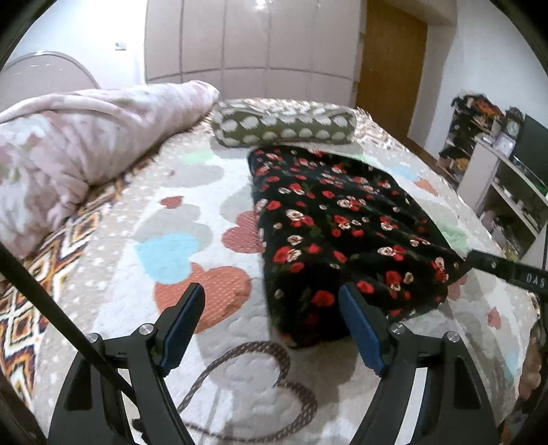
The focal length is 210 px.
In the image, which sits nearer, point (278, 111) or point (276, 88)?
point (278, 111)

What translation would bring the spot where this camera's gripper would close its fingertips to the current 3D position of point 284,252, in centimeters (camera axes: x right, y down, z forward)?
(1.0, -1.6, 4.6)

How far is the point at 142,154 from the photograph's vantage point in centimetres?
52.9

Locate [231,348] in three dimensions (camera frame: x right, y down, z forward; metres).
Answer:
(-0.041, 0.117, 0.181)

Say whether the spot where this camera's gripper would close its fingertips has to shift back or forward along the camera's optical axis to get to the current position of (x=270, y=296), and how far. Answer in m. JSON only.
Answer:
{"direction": "forward", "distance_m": 0.042}

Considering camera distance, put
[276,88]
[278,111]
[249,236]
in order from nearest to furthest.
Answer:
[249,236], [278,111], [276,88]

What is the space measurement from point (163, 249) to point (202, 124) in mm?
699

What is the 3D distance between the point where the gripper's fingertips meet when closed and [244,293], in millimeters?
111

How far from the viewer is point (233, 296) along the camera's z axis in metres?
0.226

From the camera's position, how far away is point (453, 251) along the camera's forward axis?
16.6cm

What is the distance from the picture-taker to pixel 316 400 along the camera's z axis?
14.1cm

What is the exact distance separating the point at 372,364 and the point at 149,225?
0.338 metres

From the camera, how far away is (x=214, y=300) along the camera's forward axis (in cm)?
22.0

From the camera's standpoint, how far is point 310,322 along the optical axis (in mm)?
139

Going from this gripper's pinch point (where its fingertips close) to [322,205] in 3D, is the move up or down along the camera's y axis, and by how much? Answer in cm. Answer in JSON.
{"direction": "up", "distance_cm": 6.0}

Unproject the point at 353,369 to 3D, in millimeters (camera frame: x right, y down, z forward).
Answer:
(80, 138, 162)

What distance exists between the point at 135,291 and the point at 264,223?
18.0 centimetres

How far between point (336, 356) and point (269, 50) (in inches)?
87.81

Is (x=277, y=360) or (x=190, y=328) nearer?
(x=190, y=328)

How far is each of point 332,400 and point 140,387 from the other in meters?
0.175

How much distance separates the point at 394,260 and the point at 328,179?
0.505ft

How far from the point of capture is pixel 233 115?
18.58 inches

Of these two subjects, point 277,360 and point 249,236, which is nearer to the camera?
point 277,360

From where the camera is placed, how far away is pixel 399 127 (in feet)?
8.183

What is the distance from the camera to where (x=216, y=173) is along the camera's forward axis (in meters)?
0.431

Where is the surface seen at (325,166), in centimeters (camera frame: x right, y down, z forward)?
(9.0, -10.6, 33.9)

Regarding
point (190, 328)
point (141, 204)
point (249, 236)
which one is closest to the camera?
point (190, 328)
